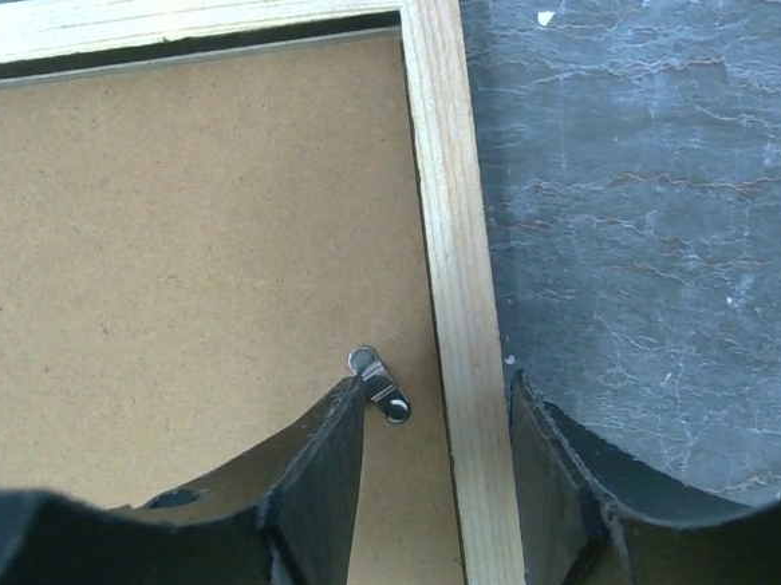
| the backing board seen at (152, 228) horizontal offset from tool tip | 77 mm left |
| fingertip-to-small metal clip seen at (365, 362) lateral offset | 19 mm left |
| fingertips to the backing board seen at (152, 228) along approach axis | 37 mm |
